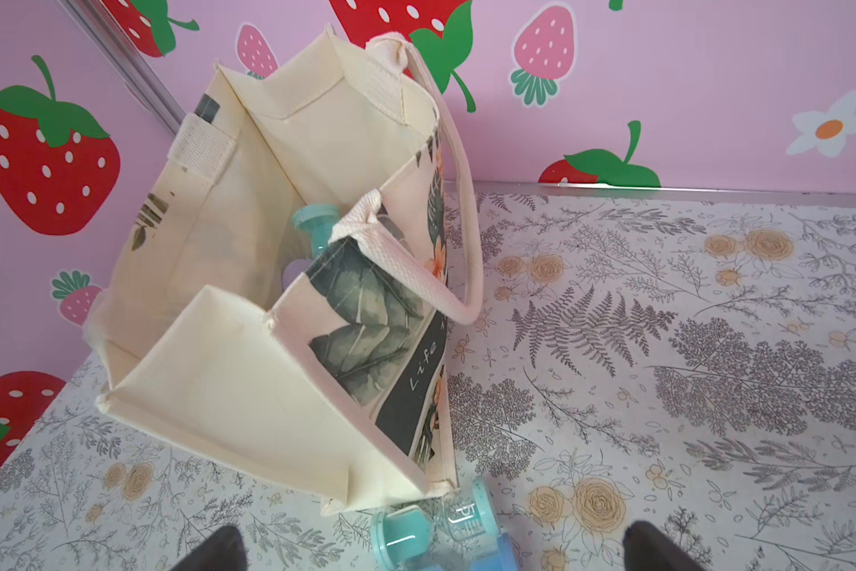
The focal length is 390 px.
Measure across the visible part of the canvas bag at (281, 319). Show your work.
True size ≈ 29.3 cm
Opposite edges: (260, 477), (321, 35)
Size in pixels = √((321 - 260)² + (477 - 35)²) = 446 px
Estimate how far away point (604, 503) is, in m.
0.315
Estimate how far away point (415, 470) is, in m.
0.312
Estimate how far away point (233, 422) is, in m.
0.221
